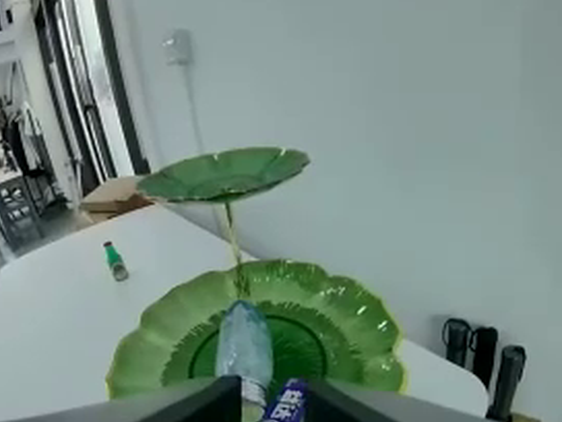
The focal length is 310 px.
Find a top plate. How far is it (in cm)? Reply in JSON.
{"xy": [230, 174], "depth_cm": 35.3}
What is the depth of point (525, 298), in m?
0.426
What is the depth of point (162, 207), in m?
1.091
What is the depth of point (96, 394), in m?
0.395
